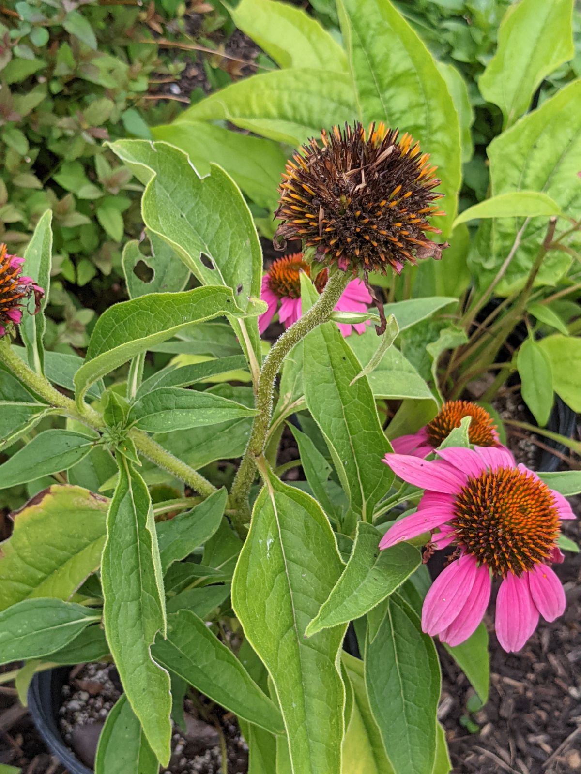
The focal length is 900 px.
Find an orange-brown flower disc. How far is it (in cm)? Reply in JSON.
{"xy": [361, 199], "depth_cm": 21.1}
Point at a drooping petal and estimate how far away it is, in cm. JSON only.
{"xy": [426, 473], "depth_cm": 25.3}
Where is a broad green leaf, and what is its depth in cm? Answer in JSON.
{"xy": [135, 607], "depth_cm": 22.7}
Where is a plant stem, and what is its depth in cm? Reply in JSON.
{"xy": [267, 393], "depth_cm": 25.3}
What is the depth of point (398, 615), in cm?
27.7
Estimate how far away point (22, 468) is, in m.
0.241
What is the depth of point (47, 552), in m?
0.271
